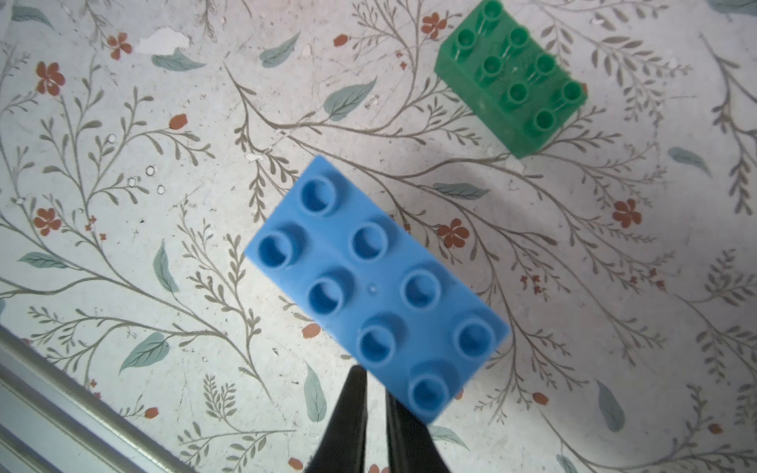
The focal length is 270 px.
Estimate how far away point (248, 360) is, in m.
0.15
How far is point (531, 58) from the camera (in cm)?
12.0
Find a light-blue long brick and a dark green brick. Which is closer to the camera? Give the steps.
Light-blue long brick: pixel (377, 286), depth ≈ 6.5 cm
Dark green brick: pixel (513, 77), depth ≈ 12.1 cm
Compare the depths: 6.5 < 12.1
Closer to the camera: light-blue long brick
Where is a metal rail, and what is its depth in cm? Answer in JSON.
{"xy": [81, 402], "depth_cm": 15.6}
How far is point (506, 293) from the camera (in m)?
0.14
